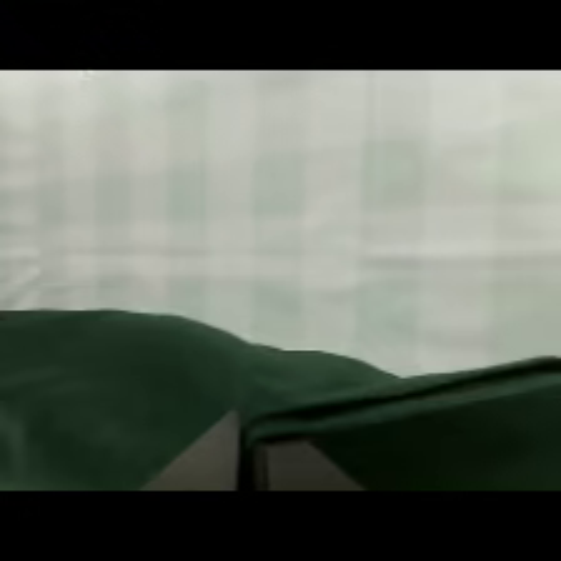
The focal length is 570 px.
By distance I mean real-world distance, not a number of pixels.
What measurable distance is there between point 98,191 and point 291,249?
191mm

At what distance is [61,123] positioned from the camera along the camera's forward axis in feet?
1.64

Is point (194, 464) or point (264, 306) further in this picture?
point (264, 306)

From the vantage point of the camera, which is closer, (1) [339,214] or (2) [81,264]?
(1) [339,214]

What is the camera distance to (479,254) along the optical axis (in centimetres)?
31.4

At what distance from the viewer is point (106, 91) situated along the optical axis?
468mm

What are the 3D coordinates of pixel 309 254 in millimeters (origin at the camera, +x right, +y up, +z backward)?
(42, 37, -371)

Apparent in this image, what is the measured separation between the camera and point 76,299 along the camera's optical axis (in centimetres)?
50.1

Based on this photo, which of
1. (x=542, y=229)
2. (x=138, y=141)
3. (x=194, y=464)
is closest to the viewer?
(x=194, y=464)

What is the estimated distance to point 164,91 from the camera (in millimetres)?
435

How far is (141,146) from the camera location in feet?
1.48

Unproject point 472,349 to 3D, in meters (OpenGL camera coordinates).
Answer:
(0.127, -0.021, -0.318)

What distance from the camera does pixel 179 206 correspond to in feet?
1.42

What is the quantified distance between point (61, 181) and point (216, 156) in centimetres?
16.8

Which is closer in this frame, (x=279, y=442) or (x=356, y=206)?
(x=279, y=442)

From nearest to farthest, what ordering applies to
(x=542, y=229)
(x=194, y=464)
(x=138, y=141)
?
1. (x=194, y=464)
2. (x=542, y=229)
3. (x=138, y=141)

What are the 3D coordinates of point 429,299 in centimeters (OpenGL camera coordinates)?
(10.7, 0.7, -33.0)

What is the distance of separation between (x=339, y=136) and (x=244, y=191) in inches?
3.00

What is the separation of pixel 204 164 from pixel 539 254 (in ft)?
0.76

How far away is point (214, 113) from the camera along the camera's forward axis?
0.41 meters

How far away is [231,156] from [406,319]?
168mm

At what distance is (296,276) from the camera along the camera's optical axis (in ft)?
1.24

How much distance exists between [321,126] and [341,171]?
0.109 feet
